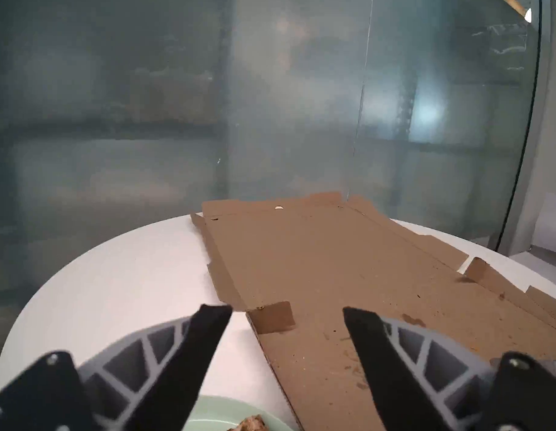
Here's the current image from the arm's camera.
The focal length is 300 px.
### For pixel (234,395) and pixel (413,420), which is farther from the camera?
pixel (234,395)

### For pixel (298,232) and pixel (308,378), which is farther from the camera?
pixel (298,232)

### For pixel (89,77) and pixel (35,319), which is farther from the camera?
pixel (89,77)

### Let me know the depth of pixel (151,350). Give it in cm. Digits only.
7.8

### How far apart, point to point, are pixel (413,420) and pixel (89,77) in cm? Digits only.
86.3

